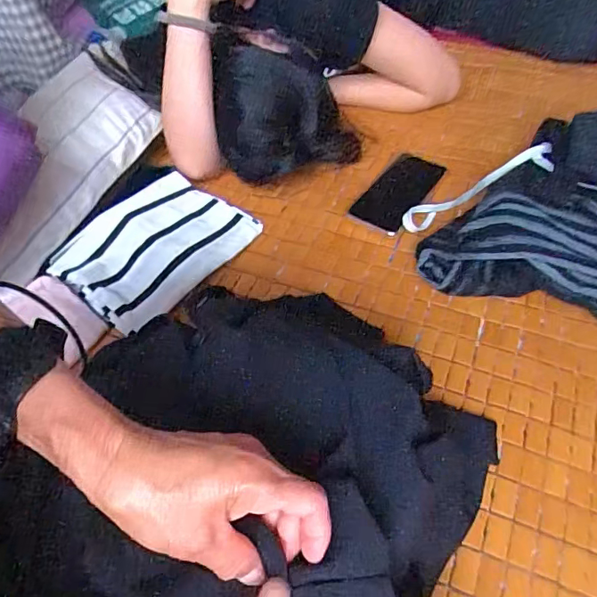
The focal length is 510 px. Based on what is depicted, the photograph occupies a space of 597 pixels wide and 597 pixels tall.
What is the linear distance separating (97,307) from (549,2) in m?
0.838

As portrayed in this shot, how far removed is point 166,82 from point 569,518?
0.698 meters

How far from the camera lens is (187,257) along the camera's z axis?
61.0 centimetres

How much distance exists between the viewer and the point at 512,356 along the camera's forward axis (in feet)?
1.776

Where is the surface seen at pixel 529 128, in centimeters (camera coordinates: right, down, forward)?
(36.5, -26.8, 80.3)

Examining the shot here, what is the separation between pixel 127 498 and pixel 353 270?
1.418ft

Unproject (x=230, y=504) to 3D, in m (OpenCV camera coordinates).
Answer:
(-0.034, 0.102, 0.250)

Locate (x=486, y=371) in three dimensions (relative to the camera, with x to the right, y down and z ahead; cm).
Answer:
(19.7, 7.6, 53.0)

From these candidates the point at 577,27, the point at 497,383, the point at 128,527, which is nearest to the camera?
the point at 128,527

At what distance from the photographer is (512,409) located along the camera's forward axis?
1.635 feet

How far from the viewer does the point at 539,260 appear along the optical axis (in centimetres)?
55.6

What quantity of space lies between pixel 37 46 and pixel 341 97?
47.5 cm

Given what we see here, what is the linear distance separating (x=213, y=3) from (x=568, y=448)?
686 mm

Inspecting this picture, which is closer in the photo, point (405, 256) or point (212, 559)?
point (212, 559)

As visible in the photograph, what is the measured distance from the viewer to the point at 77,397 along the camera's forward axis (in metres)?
0.257

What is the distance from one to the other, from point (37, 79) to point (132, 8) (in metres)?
0.359

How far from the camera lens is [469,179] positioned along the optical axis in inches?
28.08

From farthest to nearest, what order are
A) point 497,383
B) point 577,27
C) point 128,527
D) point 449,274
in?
1. point 577,27
2. point 449,274
3. point 497,383
4. point 128,527

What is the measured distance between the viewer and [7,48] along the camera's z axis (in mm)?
773

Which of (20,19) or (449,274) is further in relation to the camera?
(20,19)

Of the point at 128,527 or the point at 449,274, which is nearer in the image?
the point at 128,527

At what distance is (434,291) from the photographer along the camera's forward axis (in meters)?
0.597

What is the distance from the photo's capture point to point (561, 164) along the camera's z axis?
637 millimetres
